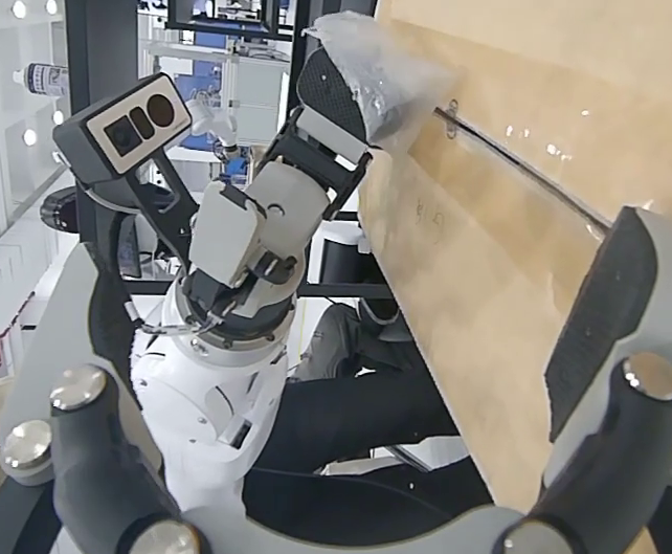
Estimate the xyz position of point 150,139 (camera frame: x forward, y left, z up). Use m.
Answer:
(0.271, 0.100, 0.069)

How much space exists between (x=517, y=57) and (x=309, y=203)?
13.8 centimetres

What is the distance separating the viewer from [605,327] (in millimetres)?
80

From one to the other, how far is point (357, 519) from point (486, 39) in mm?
740

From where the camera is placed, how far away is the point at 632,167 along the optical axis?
0.106 meters

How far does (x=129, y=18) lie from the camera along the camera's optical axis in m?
0.840

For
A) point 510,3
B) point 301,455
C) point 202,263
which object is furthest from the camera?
point 301,455

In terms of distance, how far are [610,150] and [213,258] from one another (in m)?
0.139

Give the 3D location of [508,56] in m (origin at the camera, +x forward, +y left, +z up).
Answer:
(0.154, -0.056, 0.070)

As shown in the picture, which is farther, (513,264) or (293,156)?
(293,156)

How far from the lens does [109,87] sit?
30.23 inches

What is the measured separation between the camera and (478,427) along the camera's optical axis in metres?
0.196

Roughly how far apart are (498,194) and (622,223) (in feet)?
0.264

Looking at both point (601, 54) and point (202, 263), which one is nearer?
point (601, 54)

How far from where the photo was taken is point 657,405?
0.068 metres

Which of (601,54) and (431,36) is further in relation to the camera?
(431,36)

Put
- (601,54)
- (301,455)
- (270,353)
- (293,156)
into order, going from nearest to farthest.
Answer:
(601,54)
(293,156)
(270,353)
(301,455)

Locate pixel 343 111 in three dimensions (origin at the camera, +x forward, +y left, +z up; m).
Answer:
(0.246, -0.002, 0.078)

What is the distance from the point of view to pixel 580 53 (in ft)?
0.394

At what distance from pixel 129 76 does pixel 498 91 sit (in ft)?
2.859

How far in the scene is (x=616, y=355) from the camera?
0.075 meters

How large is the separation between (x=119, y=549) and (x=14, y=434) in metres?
0.029

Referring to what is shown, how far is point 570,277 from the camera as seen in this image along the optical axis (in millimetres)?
135
